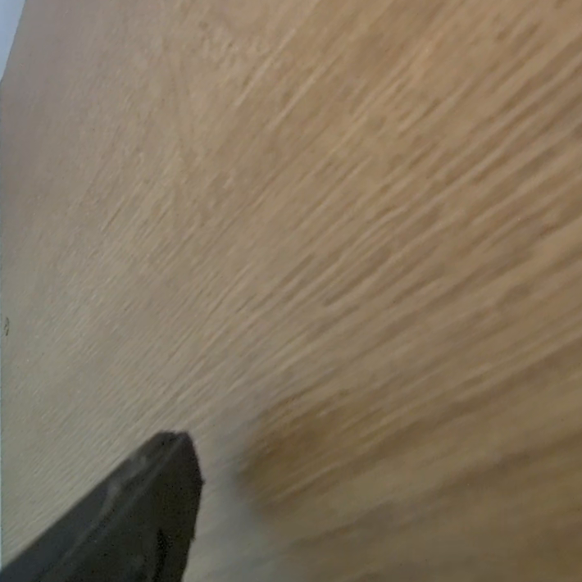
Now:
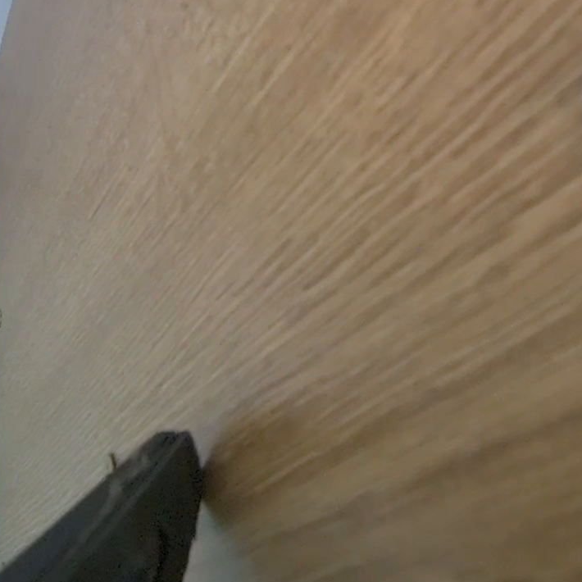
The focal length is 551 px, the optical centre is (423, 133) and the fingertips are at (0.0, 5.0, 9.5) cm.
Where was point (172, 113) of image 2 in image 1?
[190, 129]
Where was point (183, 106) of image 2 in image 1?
[201, 123]
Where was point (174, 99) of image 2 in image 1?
[192, 115]
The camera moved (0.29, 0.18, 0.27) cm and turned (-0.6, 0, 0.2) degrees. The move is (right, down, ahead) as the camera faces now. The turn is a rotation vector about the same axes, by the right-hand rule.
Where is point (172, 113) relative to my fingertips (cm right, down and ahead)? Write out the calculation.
Match in image 1: (190, 129)
Lens distortion: small
With the camera's turn undone = (190, 129) rotated by (0.6, 0, -0.2) degrees = (190, 124)
Parallax in x = 190 − 172 = 18 px
Pixels from centre = 190 − 423 = -233 px
Depth = (focal length × move right − pixels from centre × move ahead) ÷ parallax = (551 × 0.29 − (-233) × 0.27) ÷ 18 = (159.79 − (-62.91)) ÷ 18 = 222.7 ÷ 18 = 12.4 cm
Right of the camera = (x − centre x) × depth ÷ focal length = (172 − 423) × 12.4 ÷ 551 = -5.6 cm
Down from the camera = (y − centre y) × depth ÷ focal length = (113 − 133) × 12.4 ÷ 551 = -0.5 cm
Offset = (right, down, depth) − fingertips = (-5.6, -0.5, 12.4) − (0.0, 5.0, 9.5) = (-5.6, -5.5, 2.9) cm
Between the fingers? no
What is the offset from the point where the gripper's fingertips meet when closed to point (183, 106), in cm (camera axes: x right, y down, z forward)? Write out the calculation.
Match in image 1: (201, 123)
Lens distortion: small, but non-square pixels can throw off triangulation
Estimated depth ≈ 11.9 cm
Right of the camera = (x − centre x) × depth ÷ focal length = (183 − 423) × 11.9 ÷ 551 = -5.2 cm
Down from the camera = (y − centre y) × depth ÷ focal length = (106 − 133) × 11.9 ÷ 551 = -0.6 cm
Offset = (right, down, depth) − fingertips = (-5.2, -0.6, 11.9) − (0.0, 5.0, 9.5) = (-5.2, -5.6, 2.4) cm
Between the fingers? no
